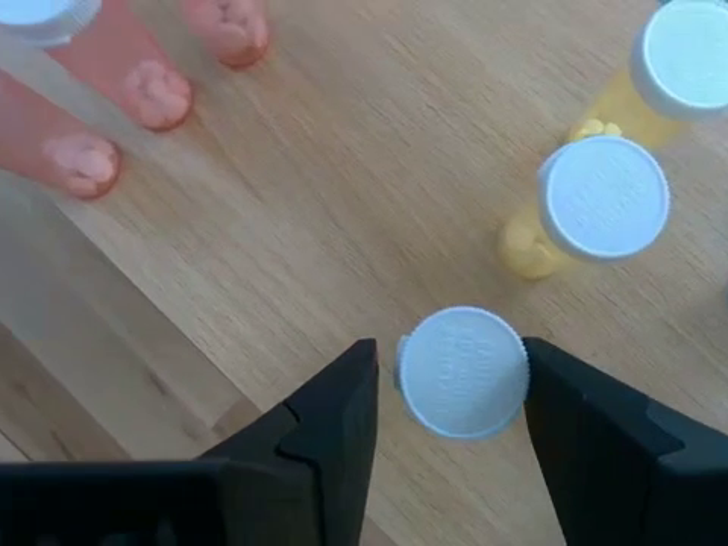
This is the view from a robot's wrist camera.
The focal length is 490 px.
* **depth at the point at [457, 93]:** 6.6 inches
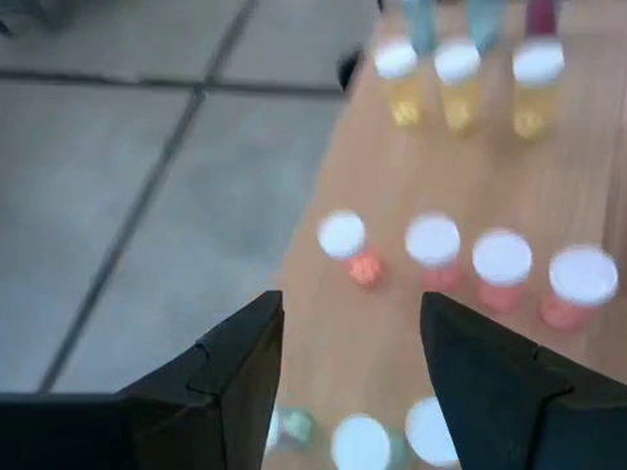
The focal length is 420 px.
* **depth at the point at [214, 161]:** 72.3 inches
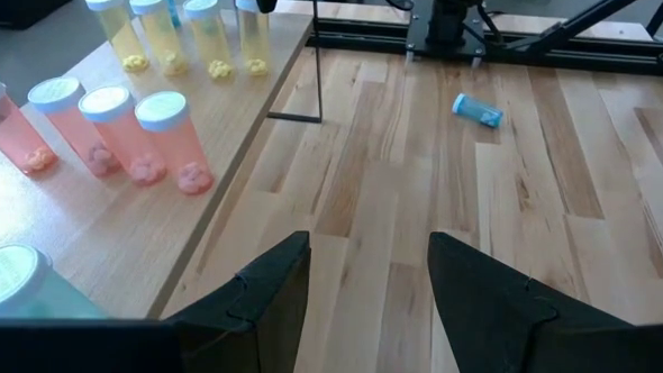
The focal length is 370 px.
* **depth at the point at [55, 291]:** 5.6 inches
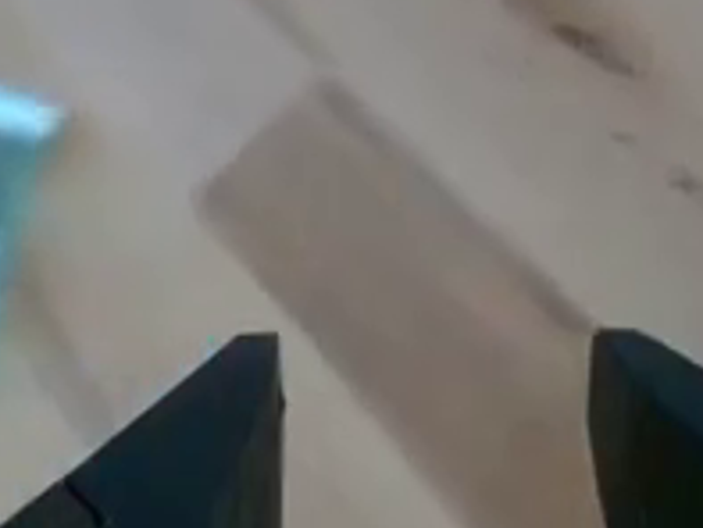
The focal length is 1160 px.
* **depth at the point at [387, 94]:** 9.0 inches
